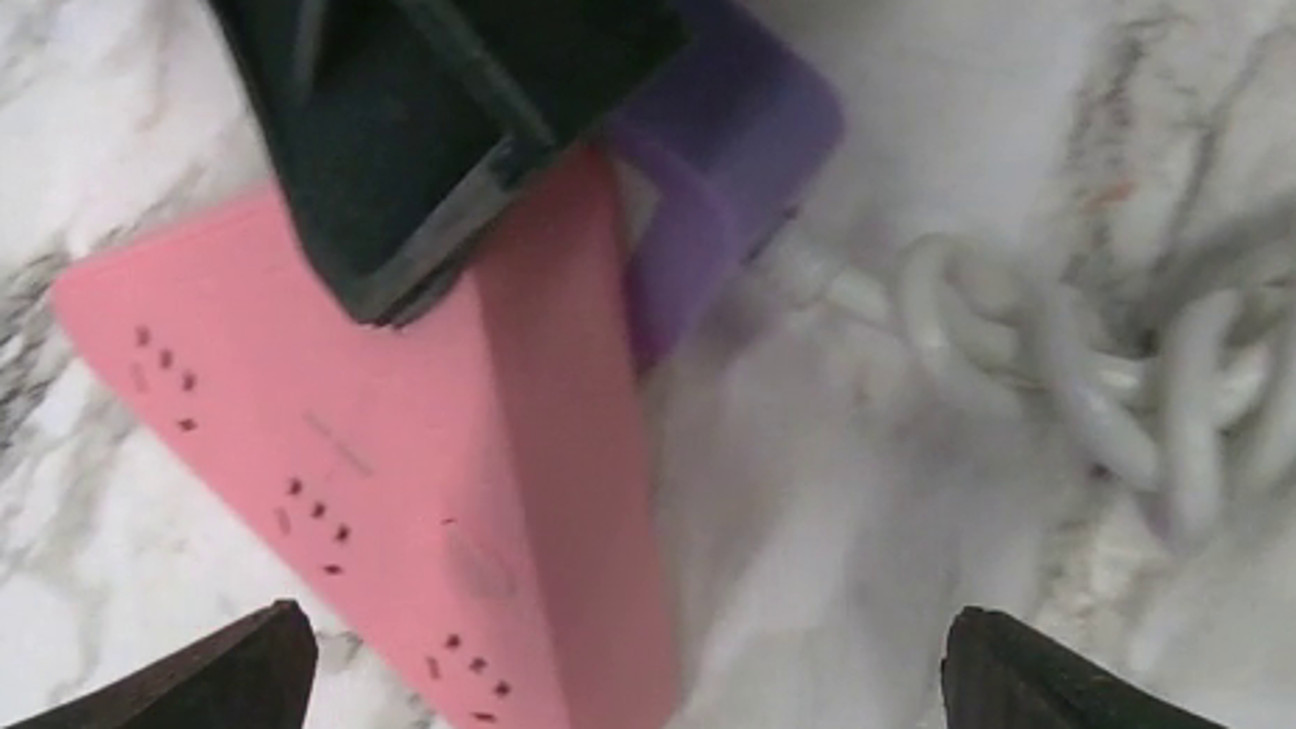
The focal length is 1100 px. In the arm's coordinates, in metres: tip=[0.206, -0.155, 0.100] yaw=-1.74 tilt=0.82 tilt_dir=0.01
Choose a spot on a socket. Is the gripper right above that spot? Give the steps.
Socket: at (442, 465)
Where the gripper would land: (726, 563)
Offset right in the picture ≈ -0.034 m
Offset up in the picture ≈ 0.024 m
Picture right, in the arm's axes = (cos(yaw), sin(yaw)) = (cos(-1.74), sin(-1.74)) = (-0.168, -0.986)
Picture up, in the arm's axes = (-sin(yaw), cos(yaw)) = (0.986, -0.168)
Move = offset right * picture right + offset up * picture up = -0.034 * (-0.168, -0.986) + 0.024 * (0.986, -0.168) = (0.029, 0.029) m
New position = tip + move = (0.206, -0.155) + (0.029, 0.029) = (0.235, -0.126) m
Distance to move = sqrt(0.029^2 + 0.029^2) = 0.041 m
Lined up (within 0.02 m)? 0.041 >= 0.02, so no
